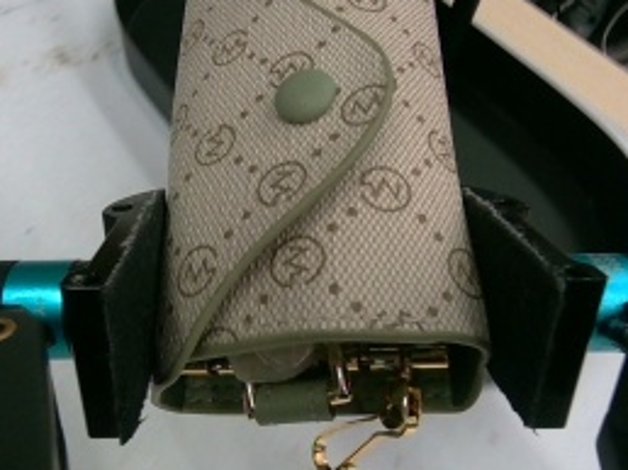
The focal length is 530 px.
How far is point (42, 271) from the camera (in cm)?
8.4
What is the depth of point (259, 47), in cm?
10.7
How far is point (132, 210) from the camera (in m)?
0.099
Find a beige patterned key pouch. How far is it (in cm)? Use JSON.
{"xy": [322, 305], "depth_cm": 8.4}
